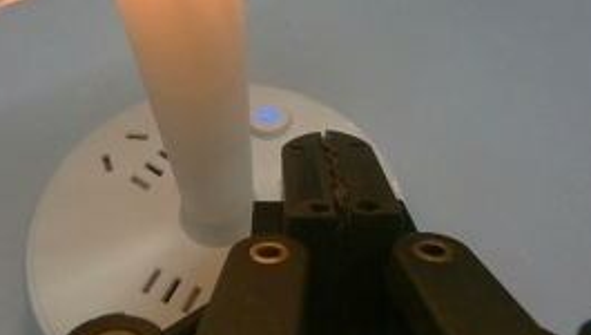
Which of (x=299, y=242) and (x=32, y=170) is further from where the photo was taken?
(x=32, y=170)

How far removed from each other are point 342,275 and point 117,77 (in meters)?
0.184

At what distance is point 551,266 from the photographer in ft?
0.572

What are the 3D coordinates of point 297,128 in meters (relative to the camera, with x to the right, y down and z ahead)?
(0.001, -0.014, 0.169)

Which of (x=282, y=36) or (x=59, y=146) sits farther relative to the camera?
(x=282, y=36)

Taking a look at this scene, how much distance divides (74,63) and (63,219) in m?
0.115

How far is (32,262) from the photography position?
136 millimetres

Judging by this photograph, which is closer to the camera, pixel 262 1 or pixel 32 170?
pixel 32 170

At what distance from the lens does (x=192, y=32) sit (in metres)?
0.081

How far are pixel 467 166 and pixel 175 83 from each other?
0.144 m

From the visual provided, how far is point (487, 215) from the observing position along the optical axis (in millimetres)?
186

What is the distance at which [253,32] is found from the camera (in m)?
0.247

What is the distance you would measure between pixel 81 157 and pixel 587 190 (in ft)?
0.626

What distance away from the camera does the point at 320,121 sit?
172 mm

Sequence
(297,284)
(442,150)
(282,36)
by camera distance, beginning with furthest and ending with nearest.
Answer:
(282,36) > (442,150) > (297,284)

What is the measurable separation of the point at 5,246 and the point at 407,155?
0.519 ft

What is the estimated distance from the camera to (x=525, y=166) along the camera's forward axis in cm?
20.1

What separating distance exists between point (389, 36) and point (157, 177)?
14.9cm

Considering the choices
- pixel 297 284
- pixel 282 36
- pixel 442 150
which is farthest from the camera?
pixel 282 36

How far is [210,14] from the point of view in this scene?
80 millimetres

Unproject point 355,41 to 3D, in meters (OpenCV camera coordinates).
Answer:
(0.030, -0.064, 0.245)

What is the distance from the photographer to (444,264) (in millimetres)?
70

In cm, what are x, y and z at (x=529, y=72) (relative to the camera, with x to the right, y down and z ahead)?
(11.2, -4.6, 23.5)
